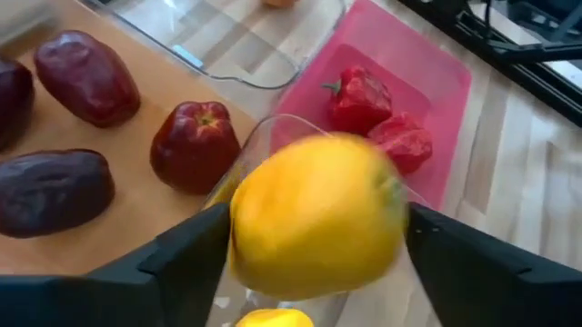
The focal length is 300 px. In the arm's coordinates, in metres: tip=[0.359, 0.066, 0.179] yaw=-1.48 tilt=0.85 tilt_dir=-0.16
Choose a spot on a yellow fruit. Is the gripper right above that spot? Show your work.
Yellow fruit: pixel (314, 213)
Where the gripper would land: (320, 217)
Gap right in the image: about -0.011 m
Gap up in the image: about -0.006 m
Image right, in the arm's axes = (cos(yaw), sin(yaw)) = (cos(-1.48), sin(-1.48)) = (0.091, -0.996)
Image up, in the arm's axes = (-sin(yaw), cos(yaw)) = (0.996, 0.091)
Move = gap right * image right + gap up * image up = -0.011 * (0.091, -0.996) + (-0.006) * (0.996, 0.091) = (-0.007, 0.010) m
Target = tip + move = (0.359, 0.066) + (-0.007, 0.010) = (0.352, 0.076) m
Length of the move = sqrt((-0.007)^2 + 0.010^2) = 0.012 m
Lined up (within 0.02 m)? 0.012 < 0.02, so yes
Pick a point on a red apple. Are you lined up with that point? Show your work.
Red apple: pixel (193, 146)
Where the gripper would land: (320, 217)
Gap right in the image: about -0.059 m
Gap up in the image: about 0.080 m
Image right, in the arm's axes = (cos(yaw), sin(yaw)) = (cos(-1.48), sin(-1.48)) = (0.091, -0.996)
Image up, in the arm's axes = (-sin(yaw), cos(yaw)) = (0.996, 0.091)
Move = gap right * image right + gap up * image up = -0.059 * (0.091, -0.996) + 0.080 * (0.996, 0.091) = (0.074, 0.066) m
Target = tip + move = (0.359, 0.066) + (0.074, 0.066) = (0.433, 0.132) m
Length of the move = sqrt(0.074^2 + 0.066^2) = 0.099 m
Lined up (within 0.02 m)? 0.099 >= 0.02, so no
